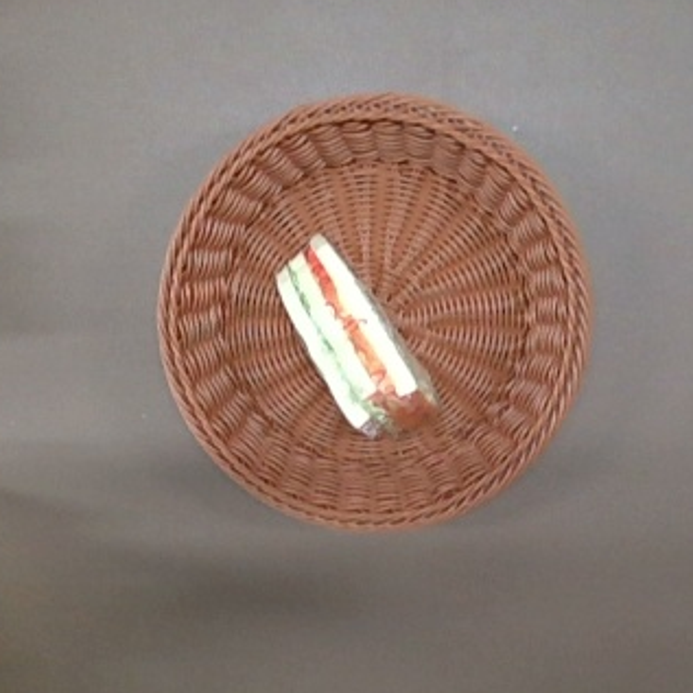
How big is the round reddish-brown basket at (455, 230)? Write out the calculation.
Actual span: about 29.2 cm
Opposite edges: (277, 507), (472, 118)
Span in pixels = sqrt((472 - 277)^2 + (507 - 118)^2) = 435 px
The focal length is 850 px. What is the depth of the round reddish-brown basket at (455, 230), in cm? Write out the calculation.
Distance = focal length * actual span / span in pixels = 850 * 29.2 / 435 = 57.1 cm
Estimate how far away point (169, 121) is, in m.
0.600
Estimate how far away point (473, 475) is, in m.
0.609
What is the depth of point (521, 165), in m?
0.543
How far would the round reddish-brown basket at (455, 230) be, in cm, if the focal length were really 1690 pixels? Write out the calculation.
Distance = focal length * actual span / span in pixels = 1690 * 29.2 / 435 = 113.4 cm
